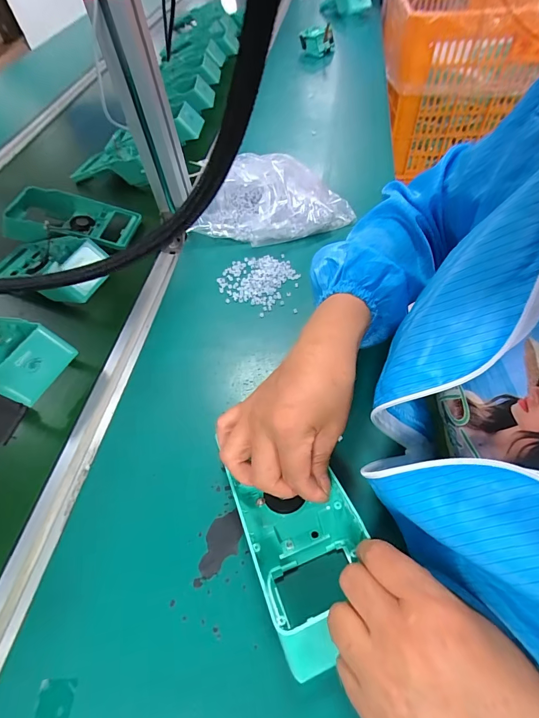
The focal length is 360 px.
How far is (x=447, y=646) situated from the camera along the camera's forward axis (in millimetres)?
164

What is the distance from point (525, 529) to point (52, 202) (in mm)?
690

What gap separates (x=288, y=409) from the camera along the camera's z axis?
244 millimetres

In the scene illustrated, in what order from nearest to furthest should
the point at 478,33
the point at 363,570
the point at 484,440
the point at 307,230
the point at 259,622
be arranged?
the point at 363,570
the point at 484,440
the point at 259,622
the point at 307,230
the point at 478,33

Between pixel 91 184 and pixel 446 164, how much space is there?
2.002ft

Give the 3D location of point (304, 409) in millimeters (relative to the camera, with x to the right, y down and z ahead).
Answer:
(24, 35, 243)

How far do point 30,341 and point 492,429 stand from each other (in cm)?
42.4

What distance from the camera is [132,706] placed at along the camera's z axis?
0.785ft

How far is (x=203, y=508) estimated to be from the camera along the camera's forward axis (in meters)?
0.309

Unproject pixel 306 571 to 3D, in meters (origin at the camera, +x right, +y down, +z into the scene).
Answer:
(0.029, 0.167, 0.276)

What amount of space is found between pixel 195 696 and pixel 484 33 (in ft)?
4.594

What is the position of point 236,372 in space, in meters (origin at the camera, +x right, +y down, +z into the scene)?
(-0.035, 0.015, 0.386)

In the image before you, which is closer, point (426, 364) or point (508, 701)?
point (508, 701)

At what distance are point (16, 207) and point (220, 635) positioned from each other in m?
0.643

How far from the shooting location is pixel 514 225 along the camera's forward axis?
0.667 feet

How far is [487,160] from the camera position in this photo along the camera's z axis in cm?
27.4

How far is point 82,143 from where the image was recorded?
3.354 feet

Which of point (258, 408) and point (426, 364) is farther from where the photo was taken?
point (258, 408)

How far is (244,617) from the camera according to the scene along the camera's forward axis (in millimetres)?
264

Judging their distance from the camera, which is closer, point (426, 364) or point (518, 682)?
point (518, 682)

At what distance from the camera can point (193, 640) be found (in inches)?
10.14

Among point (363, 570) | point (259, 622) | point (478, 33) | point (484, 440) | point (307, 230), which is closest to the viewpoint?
point (363, 570)

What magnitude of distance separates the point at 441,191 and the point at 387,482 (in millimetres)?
258
